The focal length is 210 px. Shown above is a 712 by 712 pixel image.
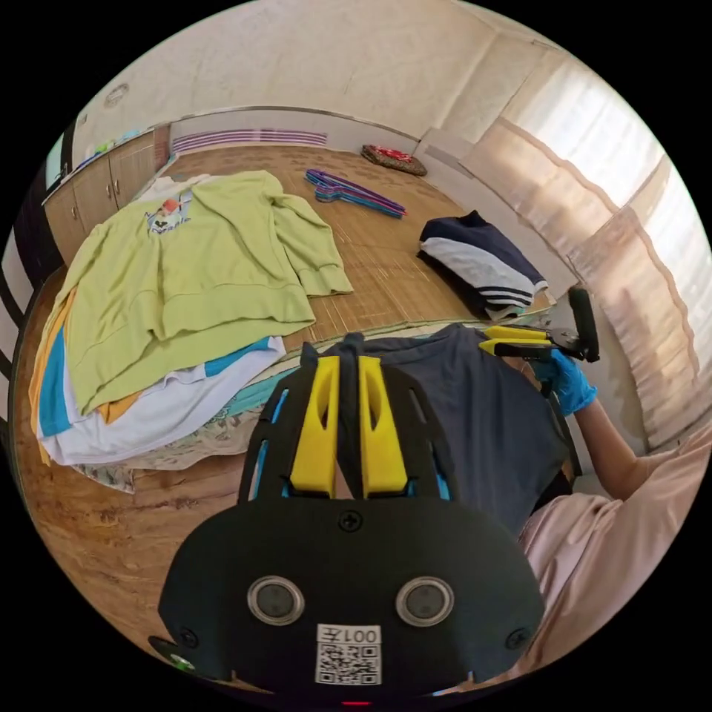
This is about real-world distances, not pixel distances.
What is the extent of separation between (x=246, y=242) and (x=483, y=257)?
1.700ft

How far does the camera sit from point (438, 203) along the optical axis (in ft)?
3.376

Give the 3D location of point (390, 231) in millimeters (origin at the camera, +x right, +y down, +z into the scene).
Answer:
(98, -409, 580)

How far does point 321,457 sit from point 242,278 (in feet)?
1.022

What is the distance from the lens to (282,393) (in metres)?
0.092

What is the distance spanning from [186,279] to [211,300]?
6.8cm

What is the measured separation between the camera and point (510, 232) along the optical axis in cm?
106.6

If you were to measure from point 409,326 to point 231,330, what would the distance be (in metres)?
0.284

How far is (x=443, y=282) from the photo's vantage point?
510mm

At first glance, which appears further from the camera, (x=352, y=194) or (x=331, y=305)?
(x=352, y=194)

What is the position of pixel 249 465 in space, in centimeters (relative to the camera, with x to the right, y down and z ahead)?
(-4.0, 3.8, 6.4)

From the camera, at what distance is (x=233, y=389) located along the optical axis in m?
0.218

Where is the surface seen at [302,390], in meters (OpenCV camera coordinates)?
(-0.026, 0.014, 0.094)

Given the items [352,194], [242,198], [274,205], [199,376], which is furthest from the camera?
[352,194]

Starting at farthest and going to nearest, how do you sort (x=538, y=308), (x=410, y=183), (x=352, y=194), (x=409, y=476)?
(x=410, y=183) > (x=538, y=308) > (x=352, y=194) > (x=409, y=476)

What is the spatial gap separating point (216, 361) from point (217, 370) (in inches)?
0.59

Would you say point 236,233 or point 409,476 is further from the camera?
point 236,233

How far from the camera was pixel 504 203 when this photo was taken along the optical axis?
1.011 meters

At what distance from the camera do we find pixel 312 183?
25.10 inches

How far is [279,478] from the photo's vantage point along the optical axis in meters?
0.060

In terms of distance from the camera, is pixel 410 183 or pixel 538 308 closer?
pixel 538 308

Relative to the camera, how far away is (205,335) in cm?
23.9

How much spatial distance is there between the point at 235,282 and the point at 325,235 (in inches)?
10.38
